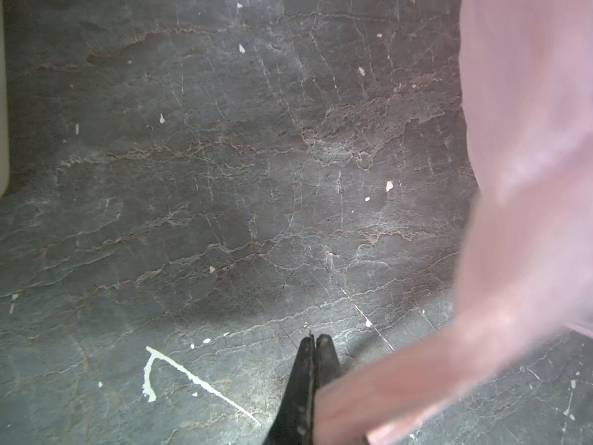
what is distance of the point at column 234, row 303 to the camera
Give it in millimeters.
That's 138mm.

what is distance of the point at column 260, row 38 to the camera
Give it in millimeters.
That's 142mm.

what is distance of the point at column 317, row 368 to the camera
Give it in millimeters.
That's 78mm.

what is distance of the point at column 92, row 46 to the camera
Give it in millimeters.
That's 133mm.

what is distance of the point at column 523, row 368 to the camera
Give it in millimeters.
That's 155mm.

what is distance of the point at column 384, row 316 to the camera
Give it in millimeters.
That's 146mm.

